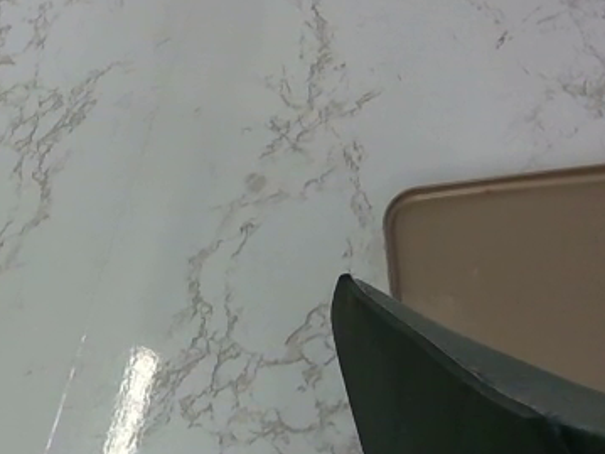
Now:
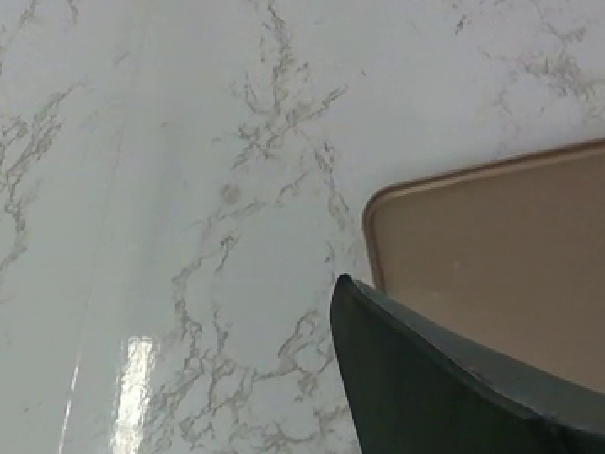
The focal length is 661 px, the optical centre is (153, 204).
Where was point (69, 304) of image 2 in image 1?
[84, 274]
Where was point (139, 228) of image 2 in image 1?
[161, 207]
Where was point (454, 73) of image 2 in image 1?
[490, 86]
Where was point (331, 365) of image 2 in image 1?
[335, 359]
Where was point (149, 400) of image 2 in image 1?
[152, 375]
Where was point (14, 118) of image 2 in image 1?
[51, 91]
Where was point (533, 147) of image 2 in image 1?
[563, 165]
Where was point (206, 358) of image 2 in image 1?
[213, 340]
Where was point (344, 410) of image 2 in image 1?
[345, 405]
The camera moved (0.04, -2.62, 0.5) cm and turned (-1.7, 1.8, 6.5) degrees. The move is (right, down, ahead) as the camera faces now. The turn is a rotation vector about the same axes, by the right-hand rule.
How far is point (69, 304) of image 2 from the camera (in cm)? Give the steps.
Match in image 1: (84, 274)
Lens distortion: small
With the camera's turn undone = (84, 274) rotated by (1.7, -1.8, -6.5) degrees = (70, 263)
Shift in y = 263 − 304 = -41 px
Pixels from centre = 263 − 204 = 59 px
Depth = (focal length × move down − pixels from centre × move ahead) / shift = (661 × (-2.62) − 59 × 0.5) / (-41) = (-1731.82 − 29.5) / (-41) = -1761.32 / (-41) = 43.0 cm
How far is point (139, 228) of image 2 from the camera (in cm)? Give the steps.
Match in image 1: (161, 207)
Lens distortion: small
With the camera's turn undone = (161, 207) rotated by (1.7, -1.8, -6.5) degrees = (139, 188)
Shift in y = 188 − 228 = -40 px
Pixels from centre = 188 − 204 = -16 px
Depth = (focal length × move down − pixels from centre × move ahead) / shift = (661 × (-2.62) − (-16) × 0.5) / (-40) = (-1731.82 − (-8)) / (-40) = -1723.82 / (-40) = 43.1 cm
